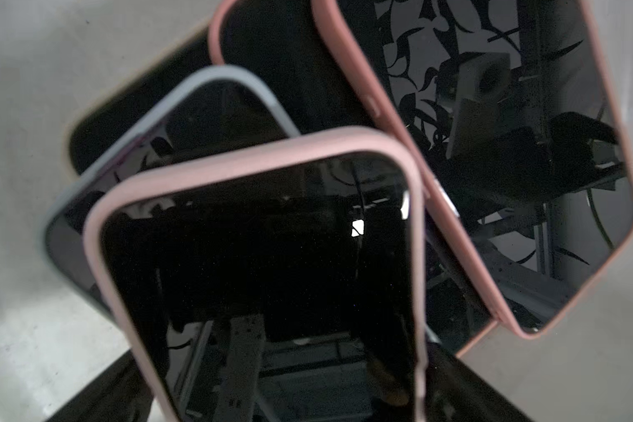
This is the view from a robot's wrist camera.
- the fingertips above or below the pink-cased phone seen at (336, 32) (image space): below
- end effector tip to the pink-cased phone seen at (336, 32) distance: 9.4 centimeters
